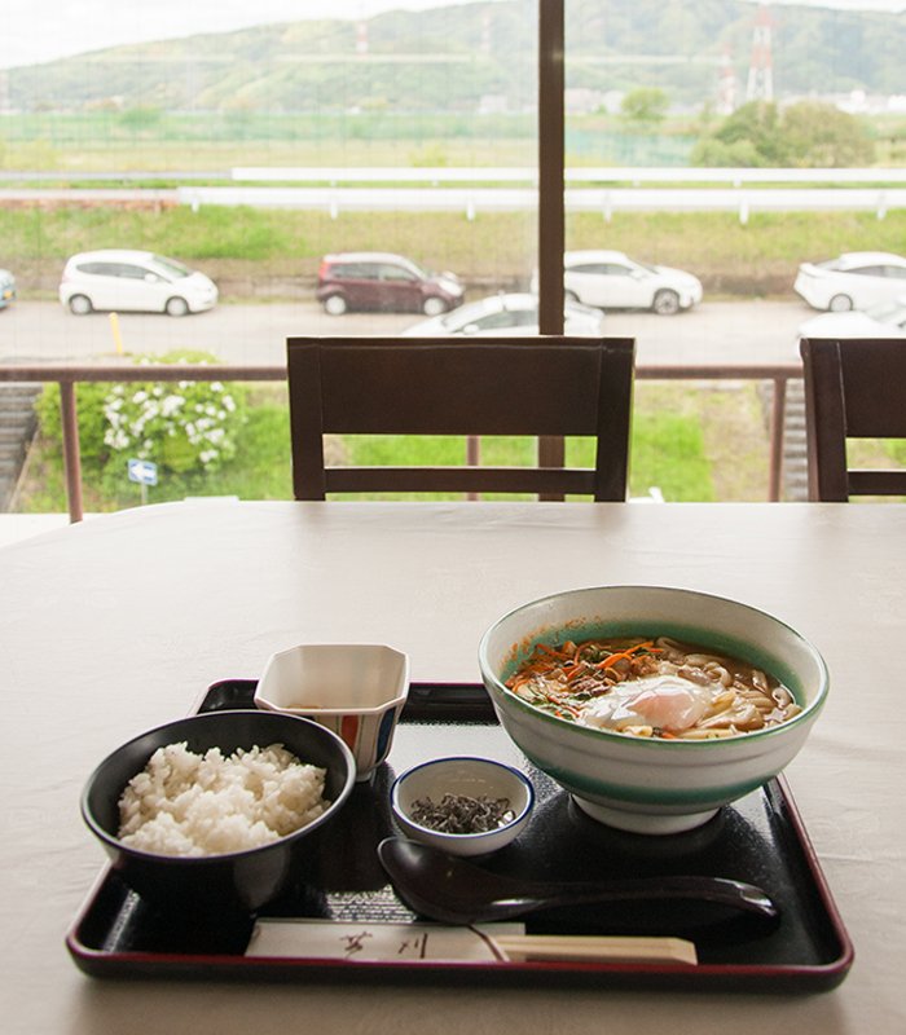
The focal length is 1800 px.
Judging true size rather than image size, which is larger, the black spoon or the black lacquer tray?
black lacquer tray
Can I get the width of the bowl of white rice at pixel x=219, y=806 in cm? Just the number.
12.9
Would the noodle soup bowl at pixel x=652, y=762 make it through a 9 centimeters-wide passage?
no
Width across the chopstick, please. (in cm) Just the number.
1.1
